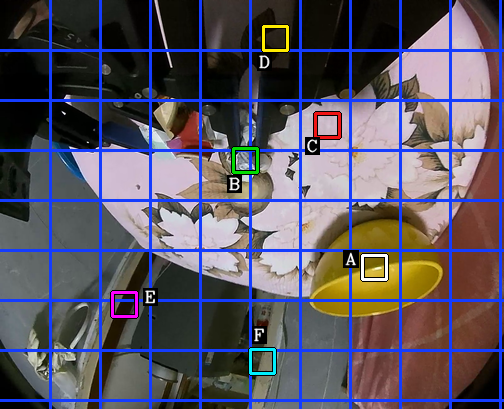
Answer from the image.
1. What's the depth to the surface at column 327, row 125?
11.2cm
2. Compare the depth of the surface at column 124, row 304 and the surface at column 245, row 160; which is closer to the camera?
the surface at column 245, row 160
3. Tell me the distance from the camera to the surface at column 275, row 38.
7.7cm
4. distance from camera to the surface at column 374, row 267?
10.5cm
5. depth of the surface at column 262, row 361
41.1cm
